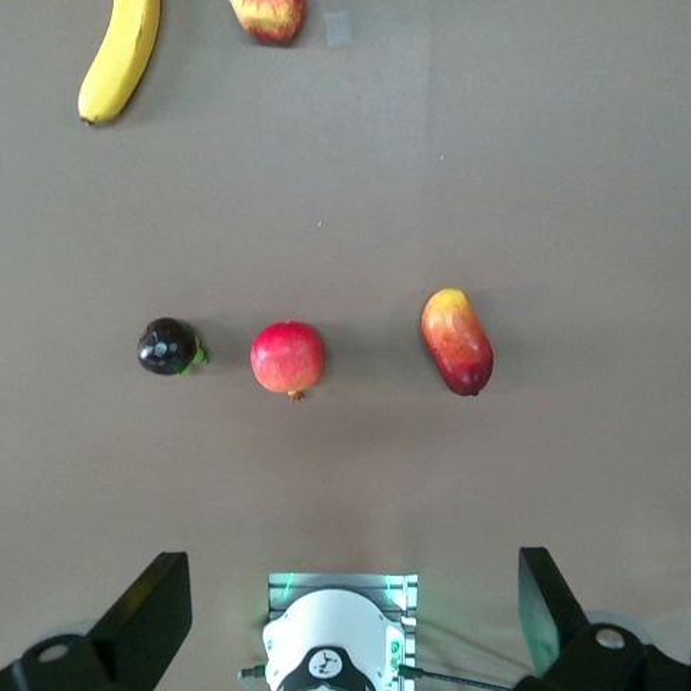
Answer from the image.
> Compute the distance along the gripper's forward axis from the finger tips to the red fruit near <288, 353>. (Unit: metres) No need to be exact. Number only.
0.42
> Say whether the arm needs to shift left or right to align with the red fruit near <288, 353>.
left
